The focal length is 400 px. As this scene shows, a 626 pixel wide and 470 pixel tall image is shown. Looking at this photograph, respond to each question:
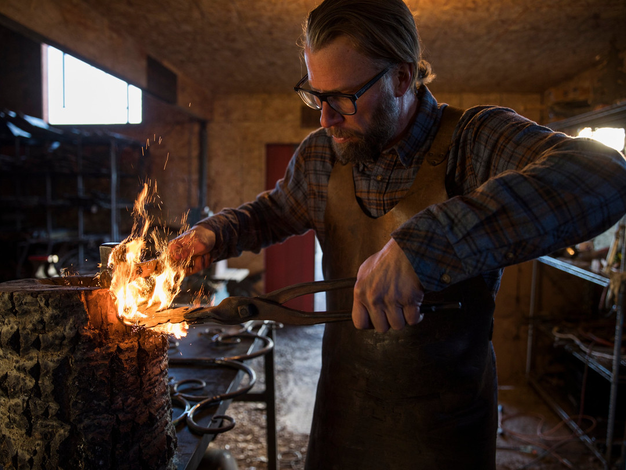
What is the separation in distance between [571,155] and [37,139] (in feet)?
22.6

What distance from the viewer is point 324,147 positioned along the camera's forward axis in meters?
1.62

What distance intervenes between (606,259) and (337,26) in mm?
3213

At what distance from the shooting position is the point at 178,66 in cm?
463

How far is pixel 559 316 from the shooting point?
437 cm

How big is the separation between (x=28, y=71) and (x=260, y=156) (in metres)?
5.24

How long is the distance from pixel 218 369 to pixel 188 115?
4.74 metres

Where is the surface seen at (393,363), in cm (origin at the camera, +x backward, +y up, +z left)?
(-131, -42, -26)

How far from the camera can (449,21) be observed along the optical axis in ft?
11.1

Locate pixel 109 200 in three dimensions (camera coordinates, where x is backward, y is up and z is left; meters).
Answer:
(-6.11, 0.52, 3.12)

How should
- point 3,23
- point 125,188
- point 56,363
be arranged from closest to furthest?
point 56,363
point 3,23
point 125,188

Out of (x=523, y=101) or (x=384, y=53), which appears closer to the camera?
(x=384, y=53)

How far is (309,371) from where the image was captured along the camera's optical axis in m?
4.78

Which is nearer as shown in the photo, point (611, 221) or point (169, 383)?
point (611, 221)

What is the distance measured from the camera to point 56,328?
0.98 m

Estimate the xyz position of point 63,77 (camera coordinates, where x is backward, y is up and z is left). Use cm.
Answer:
(-406, 160, 255)

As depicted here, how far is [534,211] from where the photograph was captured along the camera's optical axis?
0.80 m

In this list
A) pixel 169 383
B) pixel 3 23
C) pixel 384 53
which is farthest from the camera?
pixel 3 23

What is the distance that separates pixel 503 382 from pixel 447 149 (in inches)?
184

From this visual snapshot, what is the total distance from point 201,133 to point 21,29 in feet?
11.3

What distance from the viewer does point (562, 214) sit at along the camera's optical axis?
2.63ft

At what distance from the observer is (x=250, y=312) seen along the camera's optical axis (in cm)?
107

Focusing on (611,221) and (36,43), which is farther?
(36,43)
